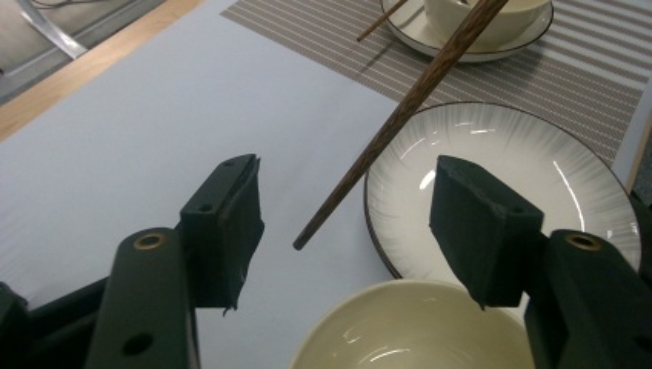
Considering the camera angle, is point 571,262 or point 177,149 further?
point 177,149

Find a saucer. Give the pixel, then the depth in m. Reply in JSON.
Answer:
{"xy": [488, 54], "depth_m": 0.324}

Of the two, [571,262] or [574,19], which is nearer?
[571,262]

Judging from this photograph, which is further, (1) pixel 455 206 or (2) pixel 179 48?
(2) pixel 179 48

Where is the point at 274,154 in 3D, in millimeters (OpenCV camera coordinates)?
(-47, -28, 307)

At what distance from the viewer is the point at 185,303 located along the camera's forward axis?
0.06m

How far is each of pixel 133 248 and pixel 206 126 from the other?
10.84 inches

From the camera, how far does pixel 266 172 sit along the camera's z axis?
29.7 centimetres

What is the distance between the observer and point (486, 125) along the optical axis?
281mm

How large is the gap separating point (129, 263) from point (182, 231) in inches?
0.52

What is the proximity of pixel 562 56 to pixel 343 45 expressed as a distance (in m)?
0.24

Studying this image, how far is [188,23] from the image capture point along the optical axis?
41.4 centimetres

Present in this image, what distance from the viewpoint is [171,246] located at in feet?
0.24

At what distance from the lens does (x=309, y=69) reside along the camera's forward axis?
1.187 feet

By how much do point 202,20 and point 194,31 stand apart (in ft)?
0.07

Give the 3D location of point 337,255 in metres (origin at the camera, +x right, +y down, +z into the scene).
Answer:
(0.009, 0.055, 0.257)

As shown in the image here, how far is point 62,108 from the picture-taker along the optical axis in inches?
13.76

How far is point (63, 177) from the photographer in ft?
1.00
